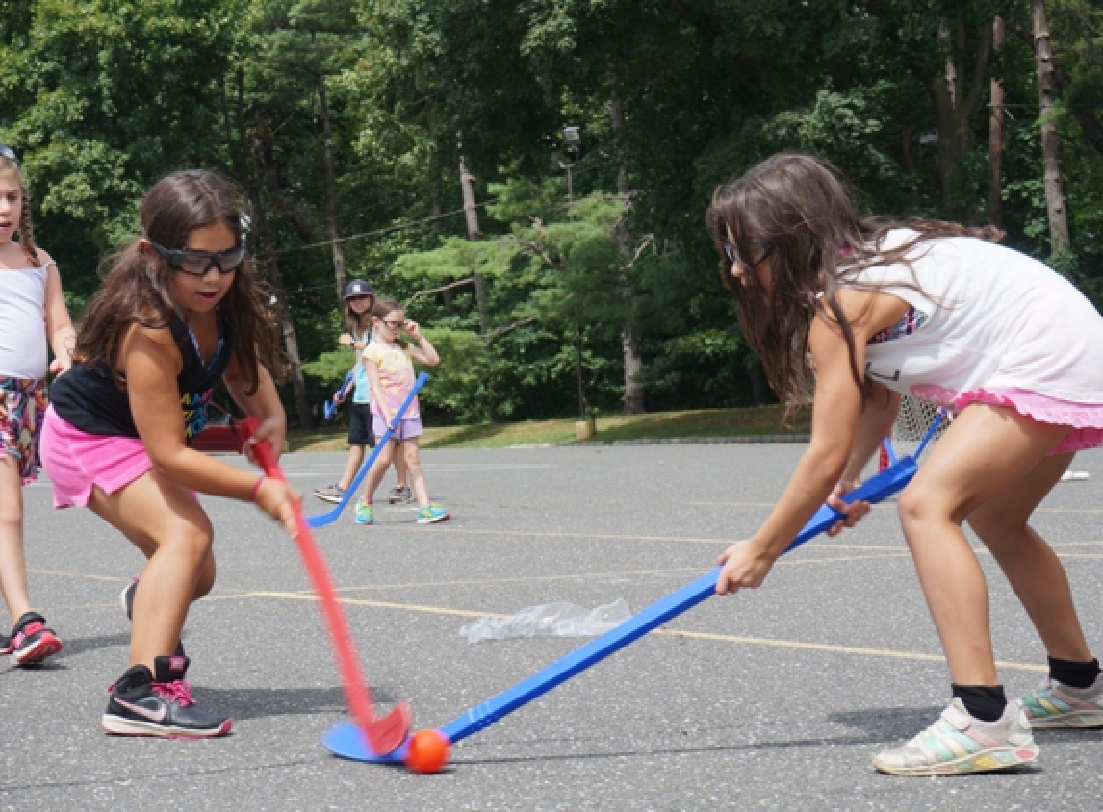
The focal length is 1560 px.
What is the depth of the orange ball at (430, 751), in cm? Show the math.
Opposite edges: (407, 751), (450, 751)
True span ≈ 10.1 cm
Span in pixels = 450 - 407 = 43 px
Depth = focal length * true span / span in pixels = 1560 * 10.1 / 43 = 366.4 cm
